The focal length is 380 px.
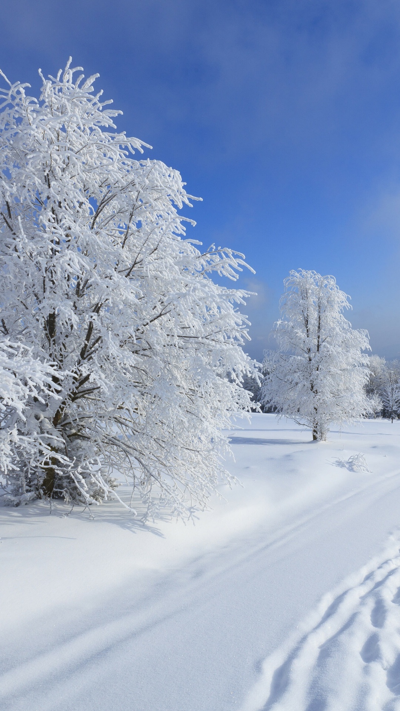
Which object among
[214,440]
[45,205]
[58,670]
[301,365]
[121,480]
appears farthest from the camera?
[301,365]

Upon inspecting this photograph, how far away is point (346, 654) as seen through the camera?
2.92 m

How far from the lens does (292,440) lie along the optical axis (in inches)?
637

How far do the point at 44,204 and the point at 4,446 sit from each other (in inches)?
125

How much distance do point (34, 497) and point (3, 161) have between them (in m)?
4.78

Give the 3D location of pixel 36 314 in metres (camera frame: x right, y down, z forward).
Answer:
(-2.13, -0.53, 4.95)

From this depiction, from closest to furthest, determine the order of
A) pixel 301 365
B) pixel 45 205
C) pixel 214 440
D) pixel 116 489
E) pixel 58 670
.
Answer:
pixel 58 670 → pixel 45 205 → pixel 214 440 → pixel 116 489 → pixel 301 365

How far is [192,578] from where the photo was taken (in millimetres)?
4320

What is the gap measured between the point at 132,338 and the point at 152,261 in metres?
1.10

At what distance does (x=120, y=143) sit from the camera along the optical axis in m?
5.66

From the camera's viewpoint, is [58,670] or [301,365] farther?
[301,365]

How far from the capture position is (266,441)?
1611cm

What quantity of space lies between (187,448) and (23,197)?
4.10 m

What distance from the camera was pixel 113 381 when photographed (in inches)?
210

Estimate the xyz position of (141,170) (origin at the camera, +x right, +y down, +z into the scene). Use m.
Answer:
(-0.80, -2.53, 5.20)

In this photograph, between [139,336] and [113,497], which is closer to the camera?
[139,336]

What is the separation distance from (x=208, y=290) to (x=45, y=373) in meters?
2.54

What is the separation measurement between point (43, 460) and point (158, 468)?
1.66 metres

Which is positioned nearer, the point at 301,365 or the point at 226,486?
the point at 226,486

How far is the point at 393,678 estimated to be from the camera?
8.69 feet

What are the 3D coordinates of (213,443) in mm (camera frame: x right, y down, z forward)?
(217, 1375, 5945)

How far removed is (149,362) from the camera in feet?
18.5

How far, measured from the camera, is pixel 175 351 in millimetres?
5430
